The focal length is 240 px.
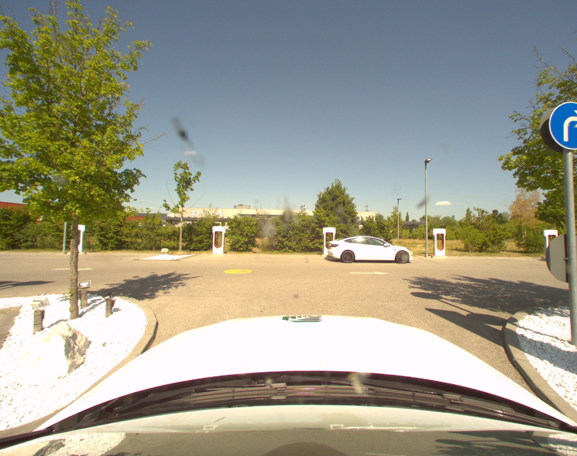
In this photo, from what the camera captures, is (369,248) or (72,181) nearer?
(72,181)

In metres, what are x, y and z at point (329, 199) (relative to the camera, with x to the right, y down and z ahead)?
(3.47, -2.33, 20.09)

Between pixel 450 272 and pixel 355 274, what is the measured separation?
3873 millimetres

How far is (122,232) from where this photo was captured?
18.7 m

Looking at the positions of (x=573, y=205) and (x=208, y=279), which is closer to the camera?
(x=573, y=205)

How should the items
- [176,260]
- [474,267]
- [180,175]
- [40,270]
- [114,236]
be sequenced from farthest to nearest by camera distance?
[114,236]
[180,175]
[176,260]
[474,267]
[40,270]

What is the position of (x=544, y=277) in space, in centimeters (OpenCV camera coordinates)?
(872, 167, 792)

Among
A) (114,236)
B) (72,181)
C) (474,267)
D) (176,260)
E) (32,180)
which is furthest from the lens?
(114,236)

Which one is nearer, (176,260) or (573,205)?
(573,205)

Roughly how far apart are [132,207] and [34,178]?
1.23 meters

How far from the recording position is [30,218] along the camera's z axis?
1962 centimetres

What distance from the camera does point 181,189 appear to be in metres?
16.1

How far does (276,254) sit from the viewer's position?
51.1ft

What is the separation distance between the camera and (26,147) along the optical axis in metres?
3.40

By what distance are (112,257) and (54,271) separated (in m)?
5.89

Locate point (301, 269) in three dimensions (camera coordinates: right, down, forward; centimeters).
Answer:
(54, 162, 969)

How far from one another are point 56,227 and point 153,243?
6964 millimetres

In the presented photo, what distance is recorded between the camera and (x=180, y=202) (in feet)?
53.7

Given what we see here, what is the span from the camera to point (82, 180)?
10.9 feet

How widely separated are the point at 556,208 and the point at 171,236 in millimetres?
19704

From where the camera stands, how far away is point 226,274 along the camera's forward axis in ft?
27.5

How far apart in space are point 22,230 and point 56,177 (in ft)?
72.0

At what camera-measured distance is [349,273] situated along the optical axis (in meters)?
8.73
